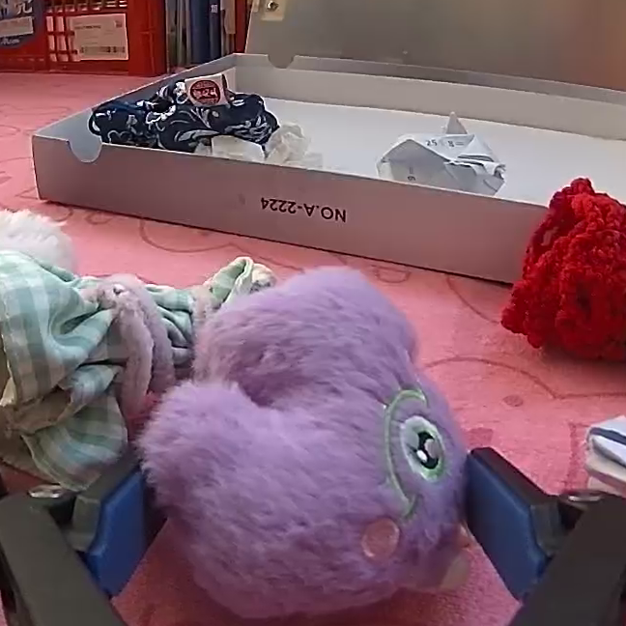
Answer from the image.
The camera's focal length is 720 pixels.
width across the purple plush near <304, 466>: 0.055 m
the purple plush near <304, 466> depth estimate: 0.117 m
